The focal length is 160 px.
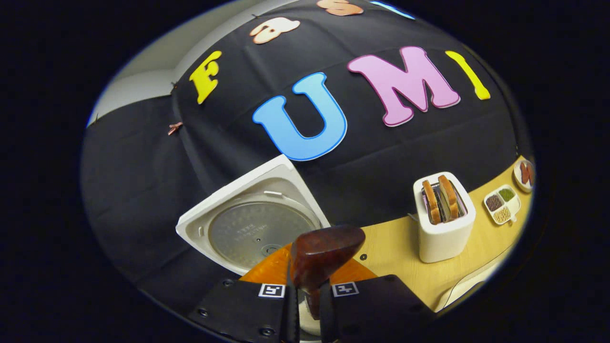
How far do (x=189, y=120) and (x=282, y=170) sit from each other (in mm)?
830

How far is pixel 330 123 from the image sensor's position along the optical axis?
1.607 ft

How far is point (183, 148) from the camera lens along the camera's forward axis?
636 mm

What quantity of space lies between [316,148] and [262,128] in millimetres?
227

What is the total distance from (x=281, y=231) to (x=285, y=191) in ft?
0.269

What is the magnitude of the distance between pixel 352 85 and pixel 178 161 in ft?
2.851

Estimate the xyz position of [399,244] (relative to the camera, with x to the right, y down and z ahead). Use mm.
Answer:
(299, 252, 373)

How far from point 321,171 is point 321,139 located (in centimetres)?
13.3

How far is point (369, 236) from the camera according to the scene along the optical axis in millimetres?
493

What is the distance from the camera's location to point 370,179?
521 millimetres

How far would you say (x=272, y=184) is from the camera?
0.658 ft

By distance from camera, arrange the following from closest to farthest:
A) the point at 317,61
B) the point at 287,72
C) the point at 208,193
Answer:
1. the point at 317,61
2. the point at 287,72
3. the point at 208,193

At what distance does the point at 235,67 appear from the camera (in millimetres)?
459

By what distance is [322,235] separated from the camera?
6.8cm

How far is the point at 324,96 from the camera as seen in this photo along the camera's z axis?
459 millimetres

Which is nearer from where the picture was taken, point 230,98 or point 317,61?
point 317,61

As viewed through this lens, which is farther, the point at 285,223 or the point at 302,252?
the point at 285,223

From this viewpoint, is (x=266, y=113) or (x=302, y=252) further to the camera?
(x=266, y=113)

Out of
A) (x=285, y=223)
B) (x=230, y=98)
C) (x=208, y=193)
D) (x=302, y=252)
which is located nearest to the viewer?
(x=302, y=252)

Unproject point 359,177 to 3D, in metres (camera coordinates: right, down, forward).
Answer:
(0.195, 0.012, 0.532)

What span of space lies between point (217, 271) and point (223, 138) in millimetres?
902

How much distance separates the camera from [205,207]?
0.168 metres

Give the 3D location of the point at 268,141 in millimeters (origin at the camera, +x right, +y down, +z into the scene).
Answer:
(-144, -145, 562)
